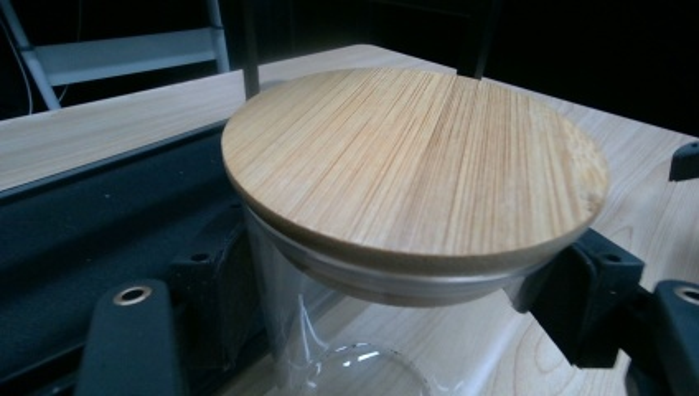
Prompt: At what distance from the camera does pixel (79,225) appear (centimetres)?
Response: From the lens, pixel (79,225) is about 21.0 cm away.

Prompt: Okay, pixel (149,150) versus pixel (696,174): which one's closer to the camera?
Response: Pixel (149,150) and pixel (696,174) differ in depth, and the closer of them is pixel (696,174).

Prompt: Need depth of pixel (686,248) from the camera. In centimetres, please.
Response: The camera is separated from pixel (686,248) by 23.9 cm.

